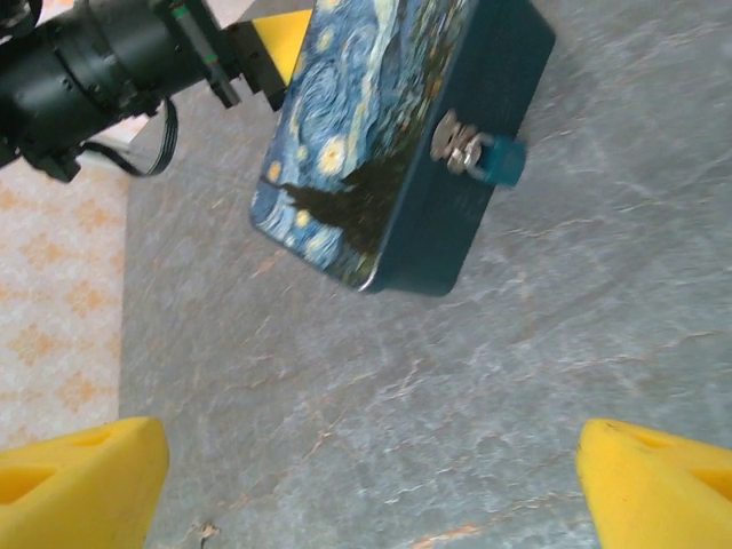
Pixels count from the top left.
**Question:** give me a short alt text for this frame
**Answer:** Padlocked box with a Starry Night style lid beside a black robot arm.

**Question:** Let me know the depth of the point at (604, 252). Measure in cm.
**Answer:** 22 cm

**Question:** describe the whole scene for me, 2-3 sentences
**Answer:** A box with a blue and yellow painted lid and a teal padlock sits on a grey, veined surface. A black robot arm with a yellow tip reaches in from the upper left, right up to the box. Two yellow gripper fingers show at the bottom corners, and a pale surface with an orange floral pattern is on the left.

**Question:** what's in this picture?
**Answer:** A dark teal box with a swirly night-sky painting on its lid and a padlock on its side, on a grey marbled surface with a black robot arm next to it.

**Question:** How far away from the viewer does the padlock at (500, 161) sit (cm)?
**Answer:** 23 cm

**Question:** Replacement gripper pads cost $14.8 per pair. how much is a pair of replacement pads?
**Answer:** A pair costs $14.8.

